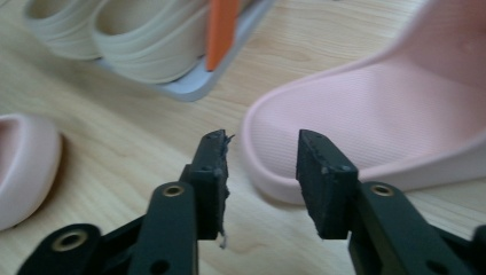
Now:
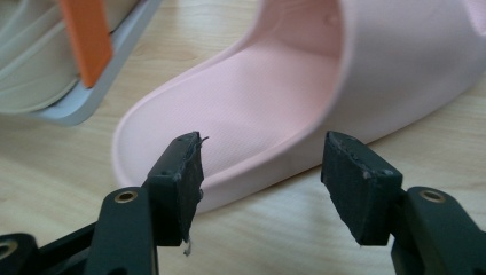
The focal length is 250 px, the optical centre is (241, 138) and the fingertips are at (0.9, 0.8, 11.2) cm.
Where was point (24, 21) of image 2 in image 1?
[178, 5]
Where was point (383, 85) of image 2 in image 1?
out of view
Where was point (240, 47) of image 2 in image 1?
[373, 61]
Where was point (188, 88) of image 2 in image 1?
[320, 90]
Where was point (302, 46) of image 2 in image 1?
[434, 68]
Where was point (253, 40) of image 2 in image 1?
[388, 56]
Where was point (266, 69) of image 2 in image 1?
[399, 85]
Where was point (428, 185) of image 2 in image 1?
out of view
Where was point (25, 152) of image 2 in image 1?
[144, 118]
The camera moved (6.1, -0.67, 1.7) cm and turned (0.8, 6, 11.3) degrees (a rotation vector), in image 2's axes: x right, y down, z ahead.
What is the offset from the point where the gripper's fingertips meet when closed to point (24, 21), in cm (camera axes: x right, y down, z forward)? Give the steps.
Match in image 1: (178, 5)
Lens distortion: small
Without the rotation = (178, 5) rotated by (-0.8, -6, -11.3) degrees = (124, 22)
Disparity in x = 124 - 24 = 100 px
Pixels from centre = 124 - 241 = -117 px
Depth = (focal length × move right - pixels from centre × move ahead) / disparity = (250 × 6.1 - (-117) × 1.7) / 100 = (1525 - (-198.9)) / 100 = 1723.9 / 100 = 17.2 cm
Right of the camera ≈ -15.1 cm
Down from the camera ≈ -8.1 cm
Offset = (right, down, depth) - fingertips = (-15.1, -8.1, 17.2) - (0.9, 0.8, 11.2) = (-16.0, -8.9, 6.0) cm
Between the fingers? no
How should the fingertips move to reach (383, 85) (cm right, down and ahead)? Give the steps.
Match in image 1: out of view, so can't triangulate
Estimated depth ≈ 11.6 cm
Right of the camera = (x - centre x) × depth / focal length = (383 - 241) × 11.6 / 250 = 6.6 cm
Down from the camera = (y - centre y) × depth / focal length = (85 - 138) × 11.6 / 250 = -2.5 cm
Offset = (right, down, depth) - fingertips = (6.6, -2.5, 11.6) - (0.9, 0.8, 11.2) = (5.7, -3.3, 0.4) cm
Between the fingers? no
